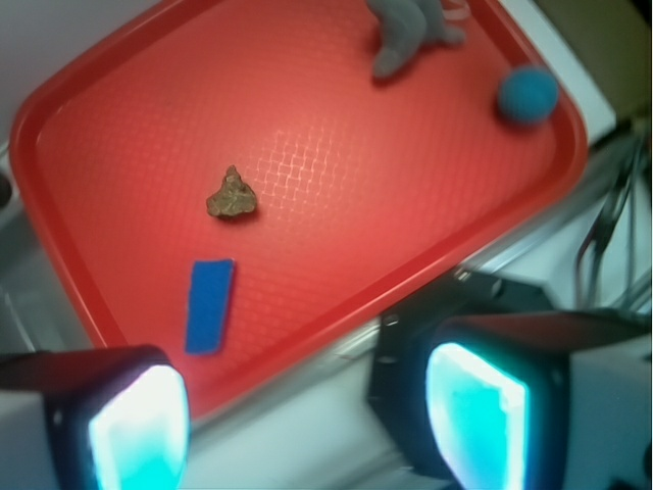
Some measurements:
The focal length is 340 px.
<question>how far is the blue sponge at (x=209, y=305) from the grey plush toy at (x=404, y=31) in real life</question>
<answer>24.3 cm</answer>
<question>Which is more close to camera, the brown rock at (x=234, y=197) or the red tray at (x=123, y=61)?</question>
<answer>the brown rock</answer>
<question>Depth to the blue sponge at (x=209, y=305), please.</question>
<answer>25.2 cm</answer>
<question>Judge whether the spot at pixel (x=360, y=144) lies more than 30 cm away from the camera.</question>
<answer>nope</answer>
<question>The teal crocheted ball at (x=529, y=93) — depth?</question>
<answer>23.2 cm</answer>
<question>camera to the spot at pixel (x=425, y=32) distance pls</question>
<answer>23.6 cm</answer>
